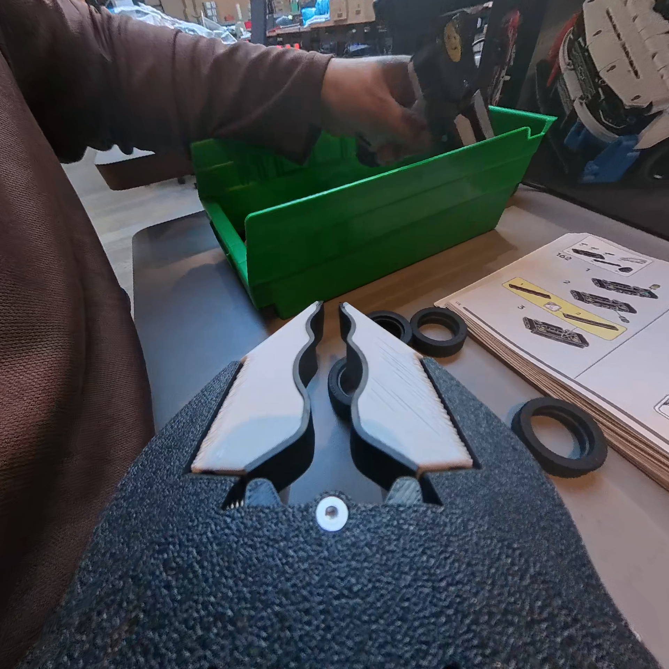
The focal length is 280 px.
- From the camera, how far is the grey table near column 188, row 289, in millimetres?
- 300 mm
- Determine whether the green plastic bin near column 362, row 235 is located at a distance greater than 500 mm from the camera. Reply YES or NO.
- NO
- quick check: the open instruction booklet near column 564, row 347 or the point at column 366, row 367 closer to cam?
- the point at column 366, row 367
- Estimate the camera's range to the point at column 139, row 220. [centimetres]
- 207.2 cm
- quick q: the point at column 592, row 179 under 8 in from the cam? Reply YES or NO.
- NO
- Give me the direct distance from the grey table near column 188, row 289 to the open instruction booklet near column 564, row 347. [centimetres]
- 33.7 cm
